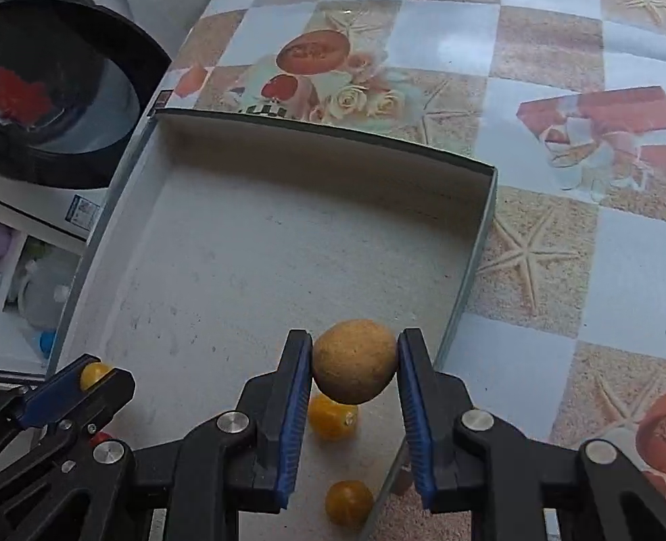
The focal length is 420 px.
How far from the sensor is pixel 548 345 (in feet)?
0.523

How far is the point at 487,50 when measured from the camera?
20.3 centimetres

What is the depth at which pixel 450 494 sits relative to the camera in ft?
0.217

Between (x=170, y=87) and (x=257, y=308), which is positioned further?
(x=170, y=87)

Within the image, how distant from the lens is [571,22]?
0.187 m

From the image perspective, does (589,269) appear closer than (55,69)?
Yes

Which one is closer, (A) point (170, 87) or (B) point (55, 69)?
(A) point (170, 87)

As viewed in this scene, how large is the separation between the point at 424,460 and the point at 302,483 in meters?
0.127

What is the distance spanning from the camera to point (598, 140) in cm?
16.9

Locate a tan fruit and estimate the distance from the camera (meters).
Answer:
[354,369], 0.108 meters

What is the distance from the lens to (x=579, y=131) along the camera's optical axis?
0.570ft

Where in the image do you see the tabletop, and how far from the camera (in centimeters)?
(600,251), 15.9 centimeters

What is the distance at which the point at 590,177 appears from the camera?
0.167 meters

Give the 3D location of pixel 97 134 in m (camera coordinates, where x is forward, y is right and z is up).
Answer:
(0.728, -0.492, 0.270)

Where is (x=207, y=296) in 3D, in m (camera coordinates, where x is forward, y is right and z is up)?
(0.222, -0.069, -0.015)

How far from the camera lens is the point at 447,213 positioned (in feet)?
0.612

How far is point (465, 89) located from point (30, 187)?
2.949 ft

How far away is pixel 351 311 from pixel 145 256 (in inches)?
5.67
